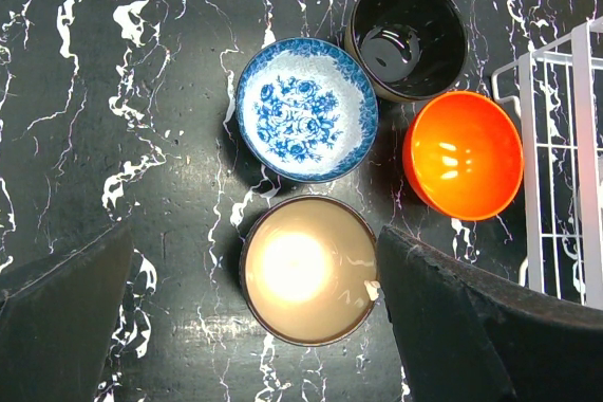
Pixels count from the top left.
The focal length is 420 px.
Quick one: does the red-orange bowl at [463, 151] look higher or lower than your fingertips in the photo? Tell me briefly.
In the photo, the red-orange bowl at [463, 151] appears higher than the fingertips.
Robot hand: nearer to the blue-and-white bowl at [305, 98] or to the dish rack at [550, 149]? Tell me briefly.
closer: the blue-and-white bowl
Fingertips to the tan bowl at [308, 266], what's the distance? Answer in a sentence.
That's about 8.8 inches.
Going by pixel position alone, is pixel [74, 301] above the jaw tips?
No.
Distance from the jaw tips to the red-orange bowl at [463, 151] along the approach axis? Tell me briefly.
7.4 inches forward.
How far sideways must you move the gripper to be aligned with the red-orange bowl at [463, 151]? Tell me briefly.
Probably 7.7 inches right.
